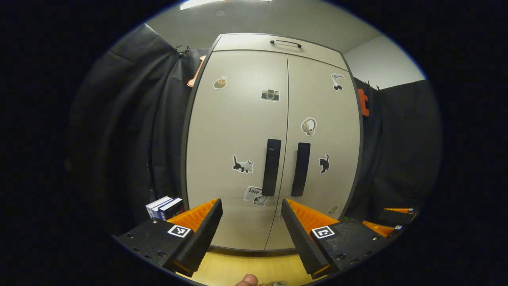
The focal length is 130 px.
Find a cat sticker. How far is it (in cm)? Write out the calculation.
Location: (244, 167)
Endpoints: (234, 162), (252, 169)
Size in the image = sqrt((252 - 234)^2 + (169 - 162)^2) = 19 px
Real size ≈ 4.7 cm
Distance = focal length * real size / size in the image = 130 * 4.7 / 19 = 32.2 cm
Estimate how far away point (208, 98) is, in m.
0.29
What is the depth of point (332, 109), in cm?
29.7
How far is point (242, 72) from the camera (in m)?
0.29
